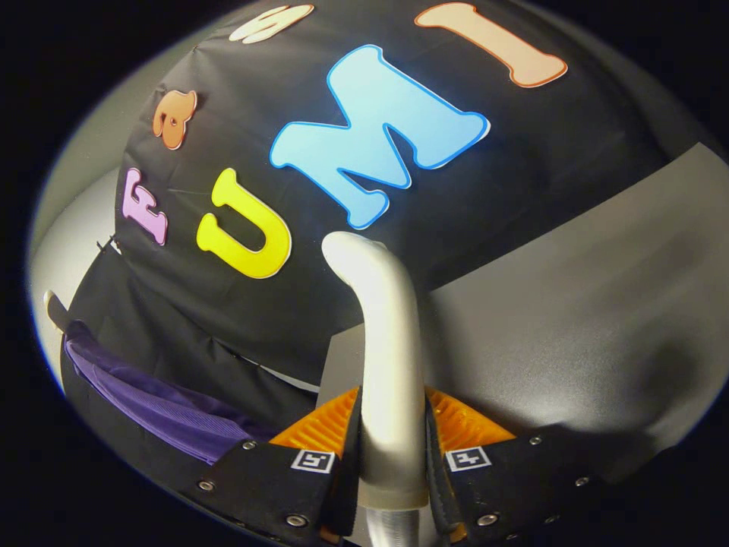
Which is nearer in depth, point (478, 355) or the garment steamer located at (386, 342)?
The garment steamer located at (386, 342) is closer.

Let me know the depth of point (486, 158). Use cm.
34.6 centimeters from the camera.

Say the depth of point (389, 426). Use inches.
Roughly 3.6 inches from the viewpoint.

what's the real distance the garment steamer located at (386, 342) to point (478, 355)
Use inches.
I'd say 3.2 inches.

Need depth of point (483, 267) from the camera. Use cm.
Point (483, 267) sits about 20.4 centimeters away.

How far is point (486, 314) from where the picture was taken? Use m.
Roughly 0.172 meters.

